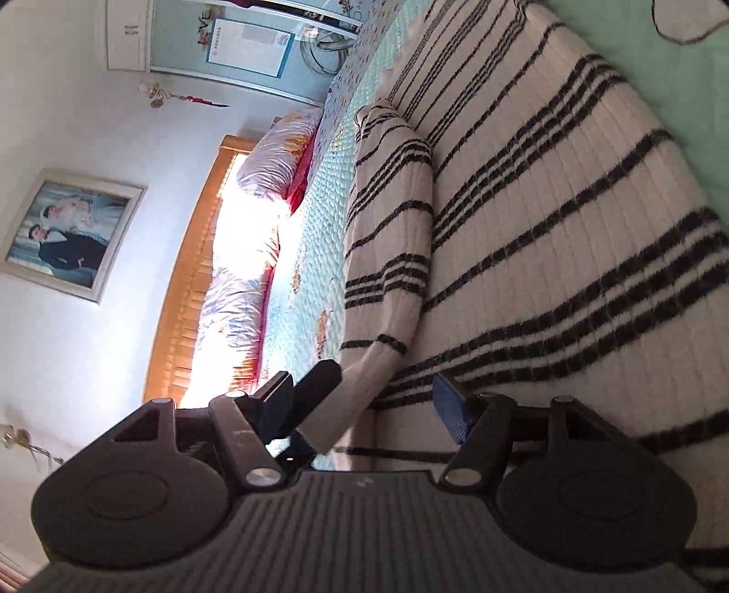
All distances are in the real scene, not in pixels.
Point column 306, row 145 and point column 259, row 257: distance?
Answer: Best guess: 63.2 cm.
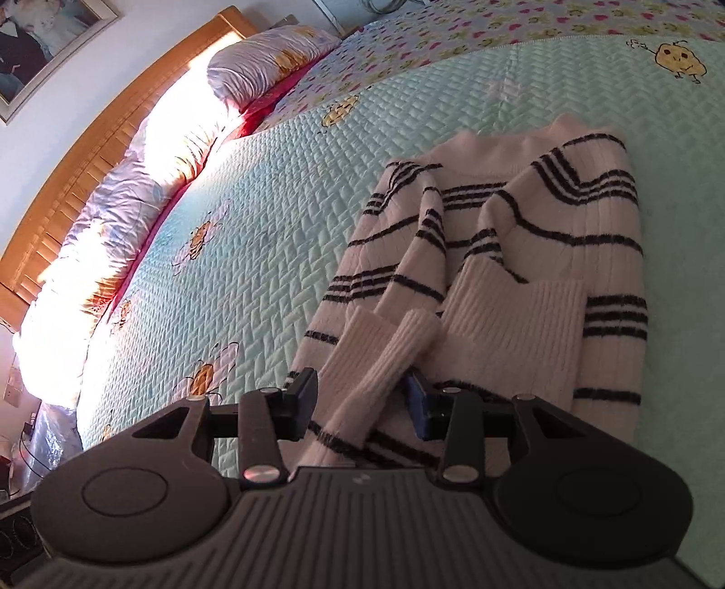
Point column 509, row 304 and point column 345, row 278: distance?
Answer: Best guess: 13.3 cm.
